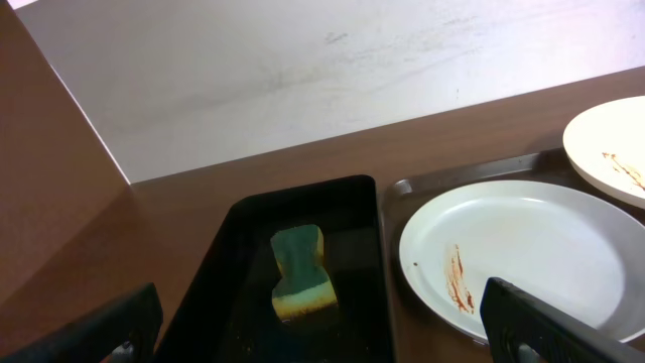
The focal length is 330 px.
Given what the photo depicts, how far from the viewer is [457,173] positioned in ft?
1.319

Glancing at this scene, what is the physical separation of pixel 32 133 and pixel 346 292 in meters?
0.631

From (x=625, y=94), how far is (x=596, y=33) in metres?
0.113

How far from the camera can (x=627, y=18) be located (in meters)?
0.496

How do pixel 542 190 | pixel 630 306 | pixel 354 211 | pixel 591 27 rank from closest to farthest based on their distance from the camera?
pixel 630 306
pixel 542 190
pixel 354 211
pixel 591 27

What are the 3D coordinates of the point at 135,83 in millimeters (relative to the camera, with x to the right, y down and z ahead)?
(-365, -192, 628)

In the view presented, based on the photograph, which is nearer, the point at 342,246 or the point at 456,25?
the point at 342,246

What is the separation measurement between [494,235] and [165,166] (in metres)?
0.662

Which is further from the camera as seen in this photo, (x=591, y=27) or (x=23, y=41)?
(x=23, y=41)

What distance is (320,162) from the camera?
557mm

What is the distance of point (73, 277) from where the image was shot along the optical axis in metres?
0.482

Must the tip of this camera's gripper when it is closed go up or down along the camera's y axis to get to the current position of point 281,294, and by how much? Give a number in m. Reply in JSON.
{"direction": "down", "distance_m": 0.068}

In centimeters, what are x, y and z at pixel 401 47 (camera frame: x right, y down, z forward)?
(13.0, -22.6, 54.8)

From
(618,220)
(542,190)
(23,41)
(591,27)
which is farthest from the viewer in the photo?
(23,41)

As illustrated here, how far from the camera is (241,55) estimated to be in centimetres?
58.1

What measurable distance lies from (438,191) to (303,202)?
0.551 ft

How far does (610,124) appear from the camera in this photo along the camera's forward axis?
0.369 metres

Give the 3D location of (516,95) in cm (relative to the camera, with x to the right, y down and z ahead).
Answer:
(33.7, -15.2, 56.8)

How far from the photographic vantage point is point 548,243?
0.290m

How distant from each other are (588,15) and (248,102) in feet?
1.883

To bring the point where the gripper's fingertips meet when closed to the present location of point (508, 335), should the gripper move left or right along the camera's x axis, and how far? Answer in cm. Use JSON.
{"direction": "right", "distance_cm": 4.7}

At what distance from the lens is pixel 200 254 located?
0.429 meters

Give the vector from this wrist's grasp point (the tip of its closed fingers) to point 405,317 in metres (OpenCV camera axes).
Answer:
(0.068, 0.078, 0.174)

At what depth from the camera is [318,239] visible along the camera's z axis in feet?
1.109

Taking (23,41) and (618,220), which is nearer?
(618,220)

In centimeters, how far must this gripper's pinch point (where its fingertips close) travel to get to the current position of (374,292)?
21.8

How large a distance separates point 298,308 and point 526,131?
396 millimetres
